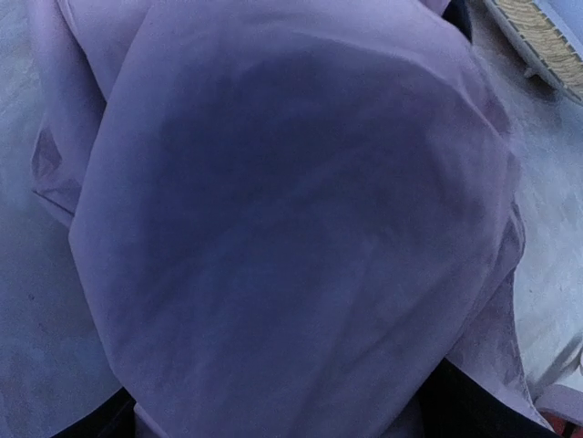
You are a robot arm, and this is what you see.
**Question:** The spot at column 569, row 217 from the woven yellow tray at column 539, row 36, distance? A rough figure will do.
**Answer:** approx. 24 centimetres

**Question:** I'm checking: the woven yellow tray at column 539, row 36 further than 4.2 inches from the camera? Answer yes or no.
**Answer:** yes

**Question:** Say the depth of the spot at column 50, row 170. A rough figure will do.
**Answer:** approx. 11 centimetres

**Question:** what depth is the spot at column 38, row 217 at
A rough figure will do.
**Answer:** approx. 10 centimetres

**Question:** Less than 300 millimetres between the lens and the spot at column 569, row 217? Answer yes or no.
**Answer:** yes

